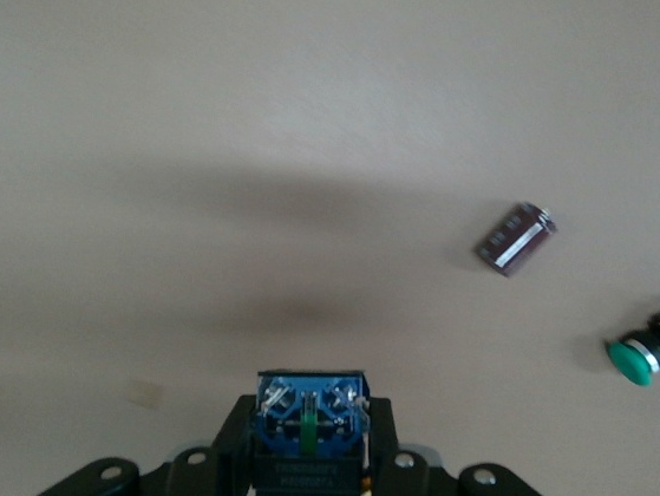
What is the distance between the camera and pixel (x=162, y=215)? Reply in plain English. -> Roughly 34.6 cm from the viewpoint.
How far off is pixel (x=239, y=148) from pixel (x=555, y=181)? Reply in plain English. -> Approximately 23.7 cm.
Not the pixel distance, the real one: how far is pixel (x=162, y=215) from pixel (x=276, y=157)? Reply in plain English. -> 9.6 cm or so.
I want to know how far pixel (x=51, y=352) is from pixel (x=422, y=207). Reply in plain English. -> Roughly 31.5 cm in a straight line.
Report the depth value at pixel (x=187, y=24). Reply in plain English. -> I'd estimate 31.9 cm.
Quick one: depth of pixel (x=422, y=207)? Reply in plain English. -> Roughly 34.4 cm.
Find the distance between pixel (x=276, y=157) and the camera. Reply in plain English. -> Approximately 33.7 cm.
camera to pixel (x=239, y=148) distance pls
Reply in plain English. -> Looks like 33.6 cm.
